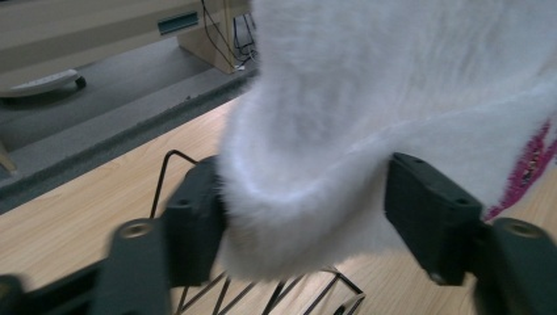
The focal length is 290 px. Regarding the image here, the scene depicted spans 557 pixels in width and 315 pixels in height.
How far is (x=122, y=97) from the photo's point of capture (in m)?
1.554

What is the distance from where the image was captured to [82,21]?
1103 mm

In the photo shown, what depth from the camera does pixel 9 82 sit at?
1041 millimetres

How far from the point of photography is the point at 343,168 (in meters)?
0.096

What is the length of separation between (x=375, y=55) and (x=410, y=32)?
1.5 centimetres

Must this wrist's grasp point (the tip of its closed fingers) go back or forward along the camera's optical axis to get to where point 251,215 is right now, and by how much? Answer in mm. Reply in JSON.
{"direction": "back", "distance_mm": 29}

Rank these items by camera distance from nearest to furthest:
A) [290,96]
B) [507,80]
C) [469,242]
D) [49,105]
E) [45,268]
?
[469,242], [290,96], [507,80], [45,268], [49,105]

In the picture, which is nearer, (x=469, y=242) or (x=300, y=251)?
(x=469, y=242)

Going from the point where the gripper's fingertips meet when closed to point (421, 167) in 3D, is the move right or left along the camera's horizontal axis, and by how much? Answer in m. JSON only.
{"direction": "right", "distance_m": 0.034}

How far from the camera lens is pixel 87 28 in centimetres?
112.6

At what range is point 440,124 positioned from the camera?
0.365 feet

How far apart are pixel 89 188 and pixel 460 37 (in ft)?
1.502

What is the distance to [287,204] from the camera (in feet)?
0.286

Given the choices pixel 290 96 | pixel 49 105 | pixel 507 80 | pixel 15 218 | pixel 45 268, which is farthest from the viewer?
pixel 49 105

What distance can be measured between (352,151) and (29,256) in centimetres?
41.1

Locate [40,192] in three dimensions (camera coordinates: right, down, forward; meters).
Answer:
(-0.976, 0.141, 1.155)

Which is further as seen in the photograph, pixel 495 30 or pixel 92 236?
pixel 92 236

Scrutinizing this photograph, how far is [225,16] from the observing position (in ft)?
5.073

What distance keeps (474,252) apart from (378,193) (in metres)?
0.040

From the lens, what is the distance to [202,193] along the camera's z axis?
75 mm

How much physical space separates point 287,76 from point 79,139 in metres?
1.550

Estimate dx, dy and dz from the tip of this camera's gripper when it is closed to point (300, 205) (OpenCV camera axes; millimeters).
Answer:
(-3, 7, -25)

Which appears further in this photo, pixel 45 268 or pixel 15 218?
pixel 15 218

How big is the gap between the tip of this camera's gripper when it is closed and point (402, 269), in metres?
0.285

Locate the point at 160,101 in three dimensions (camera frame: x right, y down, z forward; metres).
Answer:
(-0.639, -0.304, 1.540)

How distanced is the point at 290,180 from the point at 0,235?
43.9 cm

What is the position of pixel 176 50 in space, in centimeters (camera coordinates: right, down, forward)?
(-69.7, -73.2, 193.8)
